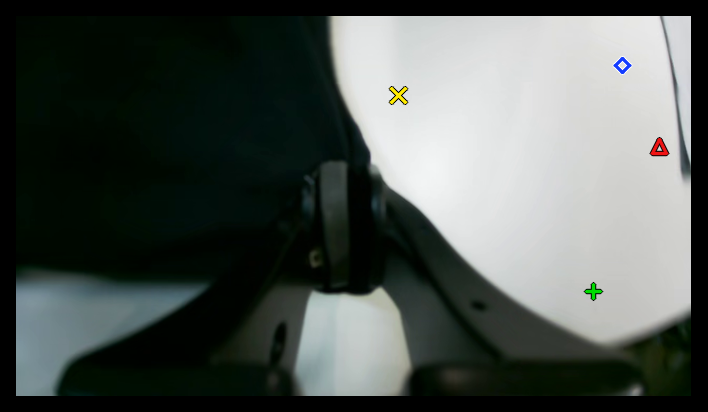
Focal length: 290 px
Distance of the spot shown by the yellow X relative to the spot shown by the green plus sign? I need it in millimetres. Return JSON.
{"value_mm": 199}

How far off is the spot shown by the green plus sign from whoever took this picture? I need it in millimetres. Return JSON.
{"value_mm": 207}

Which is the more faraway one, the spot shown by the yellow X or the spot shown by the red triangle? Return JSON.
{"value": "spot shown by the red triangle"}

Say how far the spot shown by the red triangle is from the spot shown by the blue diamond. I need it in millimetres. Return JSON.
{"value_mm": 71}

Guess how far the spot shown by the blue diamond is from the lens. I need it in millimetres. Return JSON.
{"value_mm": 210}

